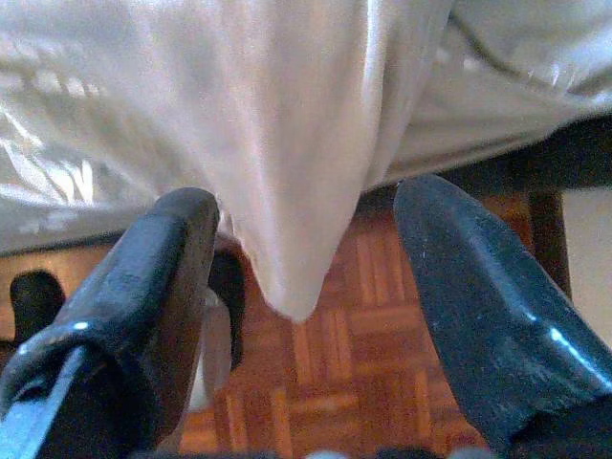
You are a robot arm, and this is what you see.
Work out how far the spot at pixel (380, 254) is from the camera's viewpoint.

The distance between the lens and the spot at pixel (380, 254) is 0.719 metres.

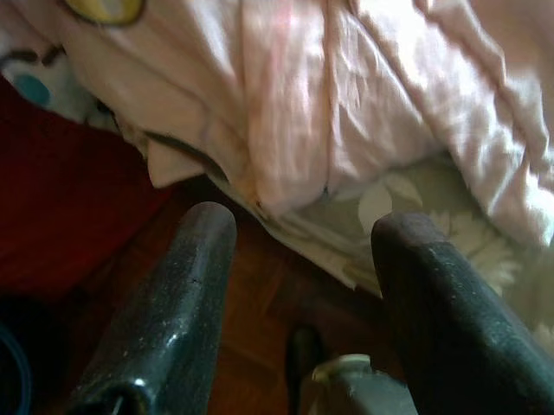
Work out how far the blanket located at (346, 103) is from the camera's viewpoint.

The distance between the lens and the blanket located at (346, 103) is 0.225 metres.

